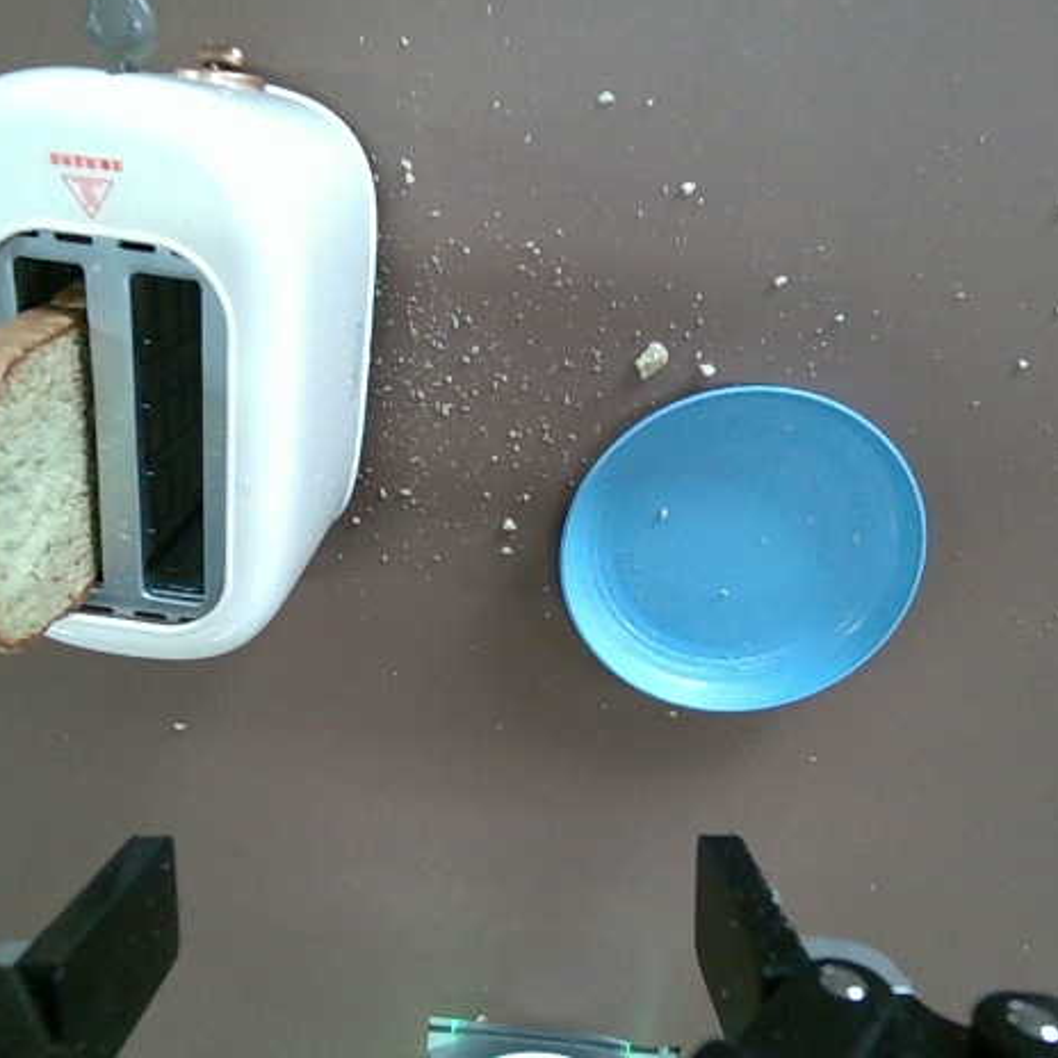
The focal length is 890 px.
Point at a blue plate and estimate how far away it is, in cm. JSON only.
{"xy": [744, 543], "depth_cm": 49.9}
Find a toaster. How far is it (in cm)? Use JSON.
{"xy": [272, 308], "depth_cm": 30.9}
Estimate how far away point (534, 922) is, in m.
0.63
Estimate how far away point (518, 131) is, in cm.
42.3
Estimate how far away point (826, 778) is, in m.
0.57
